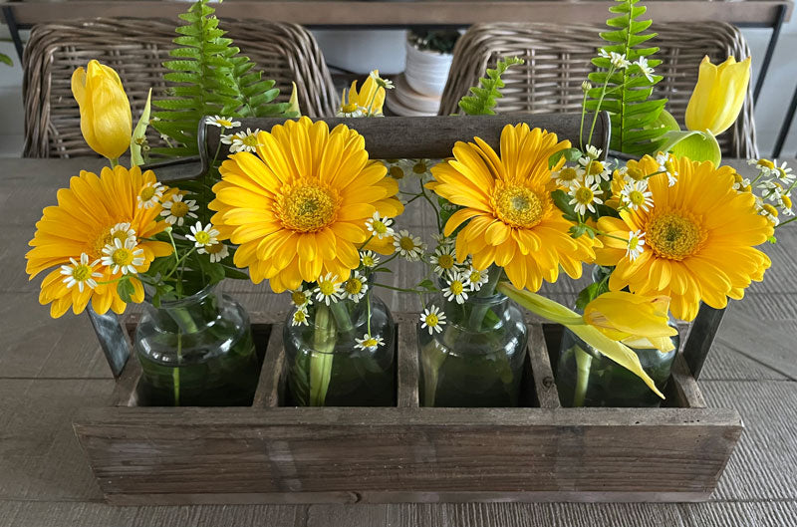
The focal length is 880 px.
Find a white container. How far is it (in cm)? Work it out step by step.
Pixel: (426, 70)
Opposite edges: (405, 43), (441, 94)
Size in pixels = √((441 − 405)² + (94 − 43)²) = 62 px
True size ≈ 12.0 cm
Depth = focal length × true size ÷ size in pixels = 880 × 12.0 ÷ 62 = 170.3 cm
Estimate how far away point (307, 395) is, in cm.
61.6
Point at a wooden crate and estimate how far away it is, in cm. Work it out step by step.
Pixel: (403, 442)
Opposite edges: (85, 442), (737, 437)
Size in pixels = √((737 − 85)² + (442 − 437)²) = 652 px
True size ≈ 44.6 cm
Depth = focal length × true size ÷ size in pixels = 880 × 44.6 ÷ 652 = 60.2 cm
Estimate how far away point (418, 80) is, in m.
1.705
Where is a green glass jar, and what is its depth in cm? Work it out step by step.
Pixel: (196, 353)
Opposite edges: (133, 349), (256, 355)
Size in pixels = √((256 − 133)² + (355 − 349)²) = 123 px
True size ≈ 8.5 cm
Depth = focal length × true size ÷ size in pixels = 880 × 8.5 ÷ 123 = 60.8 cm
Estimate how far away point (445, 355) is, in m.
0.600
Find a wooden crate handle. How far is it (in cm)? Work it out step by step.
Pixel: (422, 132)
Opposite edges: (198, 138), (611, 127)
Size in pixels = √((611 − 198)² + (138 − 127)²) = 413 px
True size ≈ 25.5 cm
Depth = focal length × true size ÷ size in pixels = 880 × 25.5 ÷ 413 = 54.3 cm
